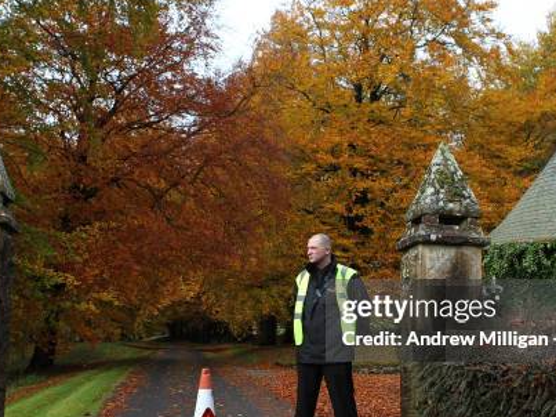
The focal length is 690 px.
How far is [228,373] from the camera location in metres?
20.5

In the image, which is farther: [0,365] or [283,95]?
[283,95]

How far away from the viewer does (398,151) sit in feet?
69.6

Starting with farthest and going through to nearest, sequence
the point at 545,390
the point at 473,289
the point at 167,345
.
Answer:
1. the point at 167,345
2. the point at 473,289
3. the point at 545,390

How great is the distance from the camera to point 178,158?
18495 mm

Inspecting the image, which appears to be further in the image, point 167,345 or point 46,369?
point 167,345

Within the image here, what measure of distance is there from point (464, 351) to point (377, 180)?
50.8ft

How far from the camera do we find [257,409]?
12041 millimetres

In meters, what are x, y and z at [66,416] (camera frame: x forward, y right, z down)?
(10.58, -3.28, 3.22)

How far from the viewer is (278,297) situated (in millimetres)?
24104

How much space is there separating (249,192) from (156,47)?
4.62 metres

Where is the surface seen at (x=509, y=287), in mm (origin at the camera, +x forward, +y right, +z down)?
(6119, 2017, 693)

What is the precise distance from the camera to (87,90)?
1725 centimetres

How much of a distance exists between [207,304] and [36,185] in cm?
1675

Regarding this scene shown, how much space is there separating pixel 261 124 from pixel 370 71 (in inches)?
175

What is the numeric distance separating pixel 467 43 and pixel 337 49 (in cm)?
410

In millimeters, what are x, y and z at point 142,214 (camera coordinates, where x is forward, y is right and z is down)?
(17997, -3532, 162)

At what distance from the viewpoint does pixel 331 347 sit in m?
6.31

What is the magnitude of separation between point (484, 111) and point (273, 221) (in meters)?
7.66

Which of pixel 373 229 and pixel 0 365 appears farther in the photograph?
pixel 373 229

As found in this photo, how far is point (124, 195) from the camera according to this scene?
18.5m

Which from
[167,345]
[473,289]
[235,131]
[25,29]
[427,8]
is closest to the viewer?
[473,289]

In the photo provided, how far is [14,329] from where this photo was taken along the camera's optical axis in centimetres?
1558
